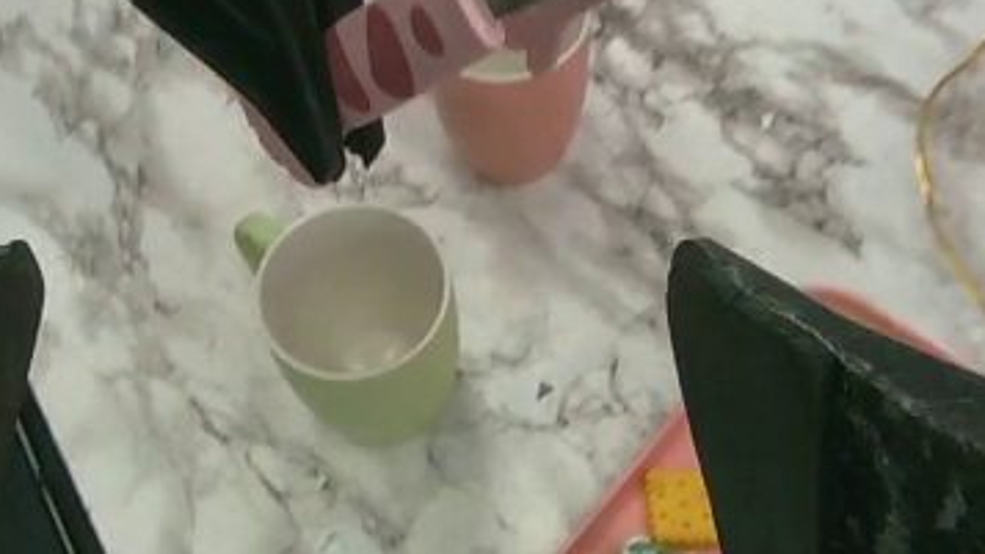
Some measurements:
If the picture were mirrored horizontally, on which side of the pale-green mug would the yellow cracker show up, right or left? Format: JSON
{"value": "left"}

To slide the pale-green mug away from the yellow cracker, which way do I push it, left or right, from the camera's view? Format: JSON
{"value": "left"}

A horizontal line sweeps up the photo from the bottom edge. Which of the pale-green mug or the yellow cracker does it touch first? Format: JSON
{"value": "the yellow cracker"}

